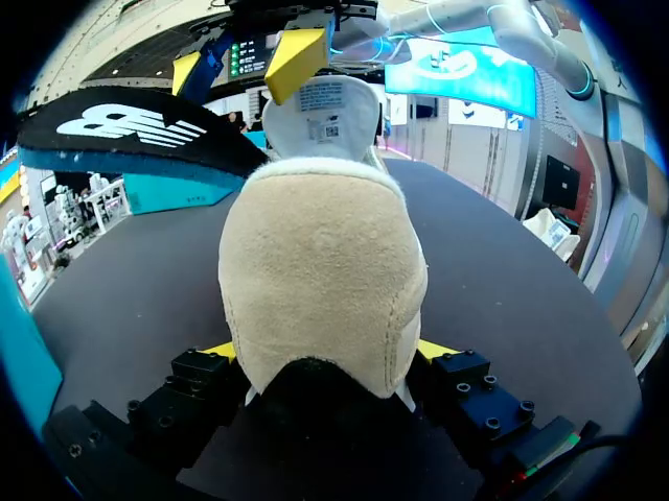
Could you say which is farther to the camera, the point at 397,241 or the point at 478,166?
the point at 478,166

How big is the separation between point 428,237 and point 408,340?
23.4 cm

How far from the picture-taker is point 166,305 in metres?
0.17

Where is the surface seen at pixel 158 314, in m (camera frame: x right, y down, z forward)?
(-0.161, 0.055, 0.153)

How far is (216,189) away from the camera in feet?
1.32

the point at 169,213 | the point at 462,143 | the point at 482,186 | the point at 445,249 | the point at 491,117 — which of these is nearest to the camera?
the point at 445,249

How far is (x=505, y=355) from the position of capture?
118 millimetres

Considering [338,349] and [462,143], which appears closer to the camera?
[338,349]

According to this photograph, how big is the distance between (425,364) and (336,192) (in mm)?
74

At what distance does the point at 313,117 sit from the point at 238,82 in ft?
26.52

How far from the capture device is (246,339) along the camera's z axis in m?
0.07

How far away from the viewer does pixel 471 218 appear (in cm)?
33.7

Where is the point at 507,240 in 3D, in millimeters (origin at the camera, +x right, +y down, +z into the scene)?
(279, -24, 271)

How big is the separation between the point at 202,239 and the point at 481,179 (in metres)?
4.22

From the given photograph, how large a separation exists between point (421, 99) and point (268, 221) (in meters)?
6.36

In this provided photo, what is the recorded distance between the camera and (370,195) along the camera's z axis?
0.203ft

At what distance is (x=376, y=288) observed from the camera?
6.2cm

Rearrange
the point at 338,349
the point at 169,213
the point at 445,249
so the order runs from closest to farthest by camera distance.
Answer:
the point at 338,349
the point at 445,249
the point at 169,213

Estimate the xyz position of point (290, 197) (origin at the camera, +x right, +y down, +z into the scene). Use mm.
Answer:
(-12, -16, 60)

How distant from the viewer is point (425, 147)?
492.6cm

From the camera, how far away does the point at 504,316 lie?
150mm
